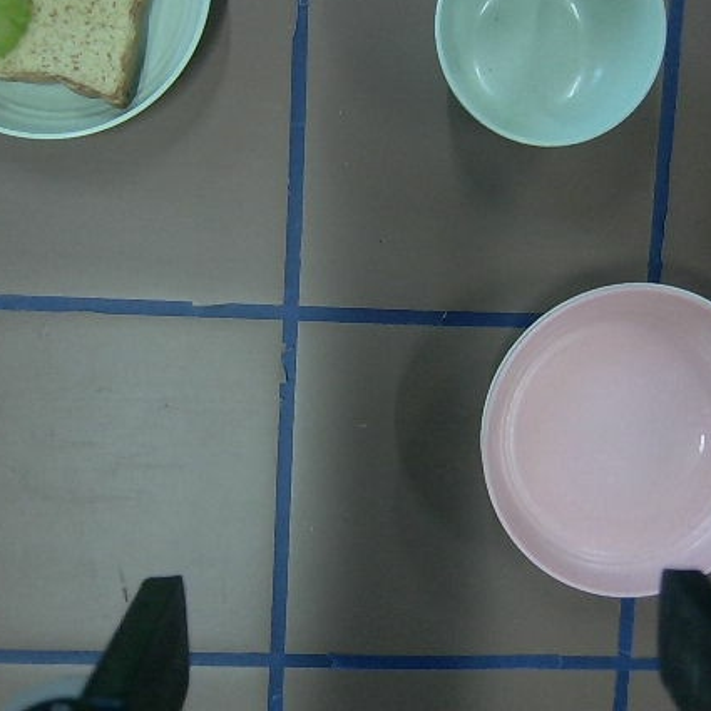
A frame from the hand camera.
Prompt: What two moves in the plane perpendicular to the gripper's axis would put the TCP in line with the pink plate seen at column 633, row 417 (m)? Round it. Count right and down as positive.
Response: [0.17, 0.05]

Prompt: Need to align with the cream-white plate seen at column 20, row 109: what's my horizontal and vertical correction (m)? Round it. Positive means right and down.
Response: [-0.22, -0.15]

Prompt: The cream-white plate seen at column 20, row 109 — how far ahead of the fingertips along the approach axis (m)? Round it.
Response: 0.34

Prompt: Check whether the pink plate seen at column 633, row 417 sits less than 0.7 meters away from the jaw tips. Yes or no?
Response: Yes.

